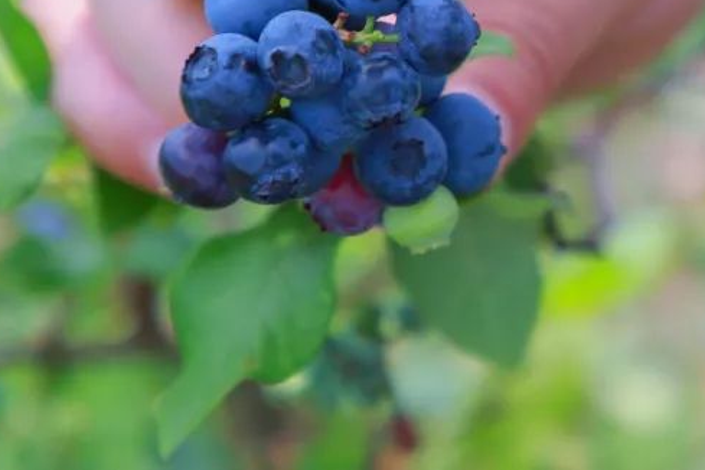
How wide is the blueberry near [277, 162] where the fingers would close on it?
1.6cm
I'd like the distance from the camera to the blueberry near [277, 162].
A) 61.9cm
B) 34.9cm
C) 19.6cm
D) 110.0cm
B
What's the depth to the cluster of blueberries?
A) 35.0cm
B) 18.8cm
A
